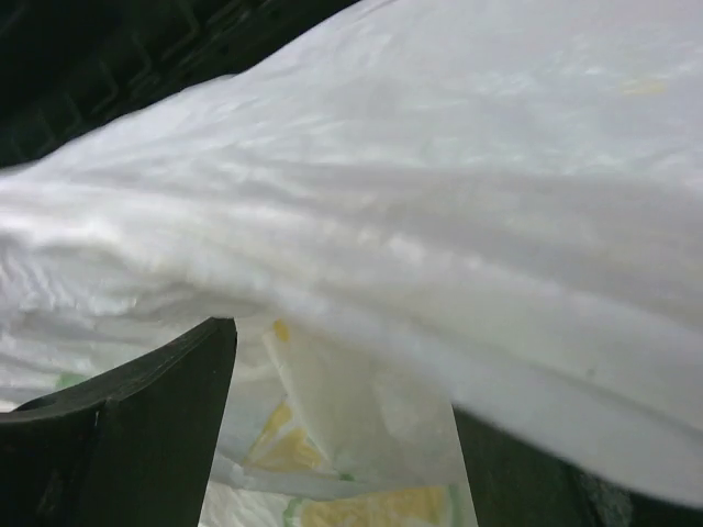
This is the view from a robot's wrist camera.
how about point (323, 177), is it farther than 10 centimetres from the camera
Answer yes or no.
Yes
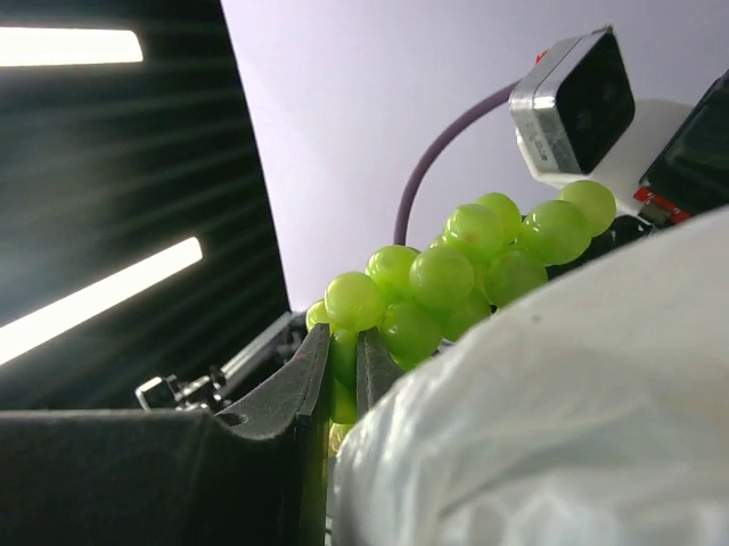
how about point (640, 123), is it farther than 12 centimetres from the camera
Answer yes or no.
Yes
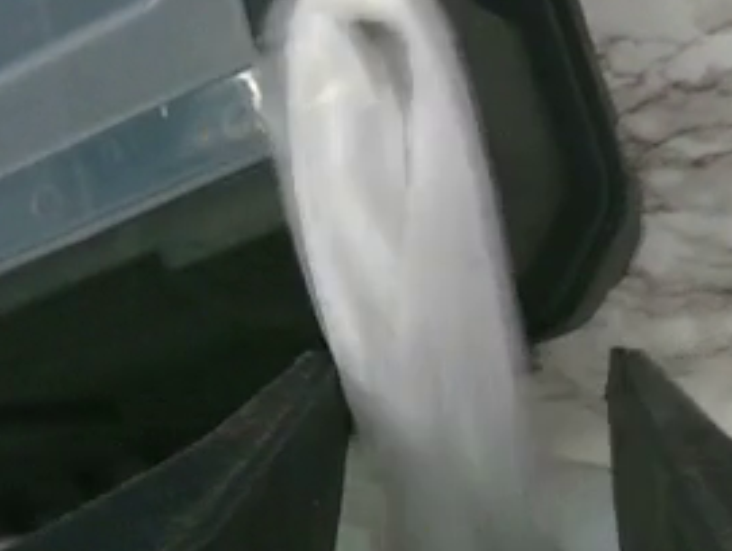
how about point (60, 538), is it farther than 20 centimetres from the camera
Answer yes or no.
No
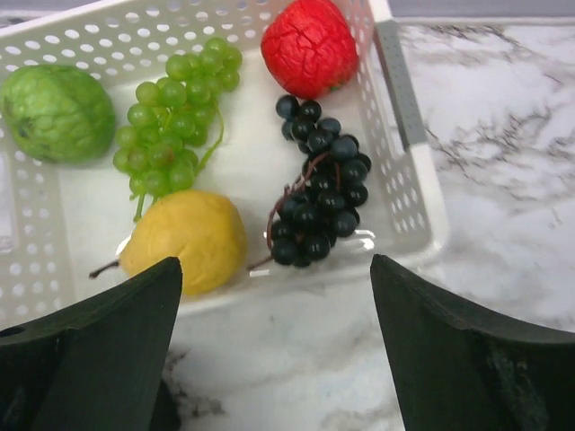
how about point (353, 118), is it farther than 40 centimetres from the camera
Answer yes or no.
No
